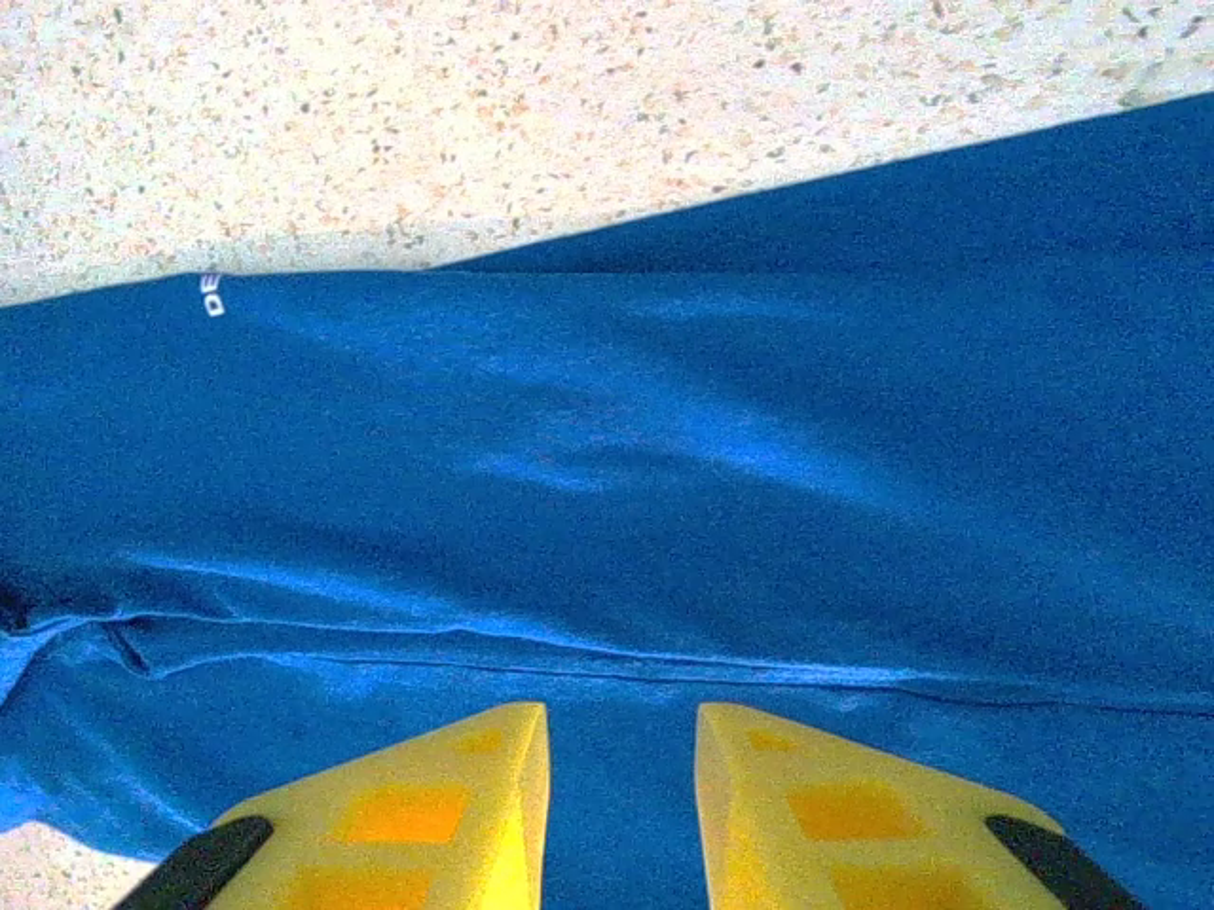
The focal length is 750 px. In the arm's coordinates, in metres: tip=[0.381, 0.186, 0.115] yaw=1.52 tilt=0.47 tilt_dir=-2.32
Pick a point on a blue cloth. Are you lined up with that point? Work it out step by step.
Blue cloth: pixel (845, 454)
Where the gripper would land: (767, 537)
Error right in the image ≈ 0.018 m
Error up in the image ≈ 0.022 m
Image right, in the arm's axes = (cos(yaw), sin(yaw)) = (cos(1.52), sin(1.52)) = (0.051, 0.999)
Image up, in the arm's axes = (-sin(yaw), cos(yaw)) = (-0.999, 0.051)
Move = error right · image right + error up · image up = 0.018 · (0.051, 0.999) + 0.022 · (-0.999, 0.051) = (-0.021, 0.019) m
Target = tip + move = (0.381, 0.186) + (-0.021, 0.019) = (0.360, 0.205) m
Distance to move = √((-0.021)² + 0.019²) = 0.028 m
Lined up (within 0.02 m)? 0.028 ≥ 0.02, so no
